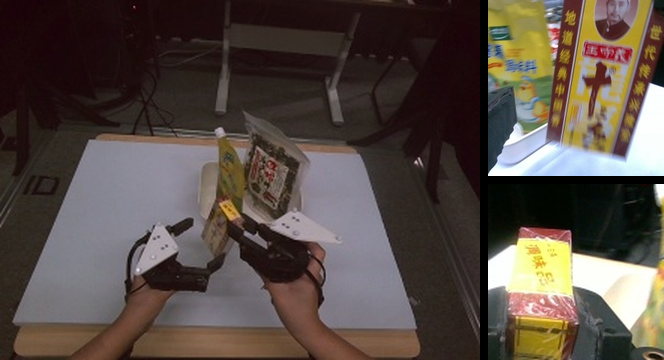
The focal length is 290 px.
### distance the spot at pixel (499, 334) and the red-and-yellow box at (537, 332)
10 millimetres

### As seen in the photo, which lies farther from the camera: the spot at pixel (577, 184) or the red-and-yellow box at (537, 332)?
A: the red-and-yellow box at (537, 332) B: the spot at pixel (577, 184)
B

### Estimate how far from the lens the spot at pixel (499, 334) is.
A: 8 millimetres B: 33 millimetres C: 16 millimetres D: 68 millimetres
D

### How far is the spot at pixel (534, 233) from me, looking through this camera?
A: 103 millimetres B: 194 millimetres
A

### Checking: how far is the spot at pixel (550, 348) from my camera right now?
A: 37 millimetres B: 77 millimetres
B

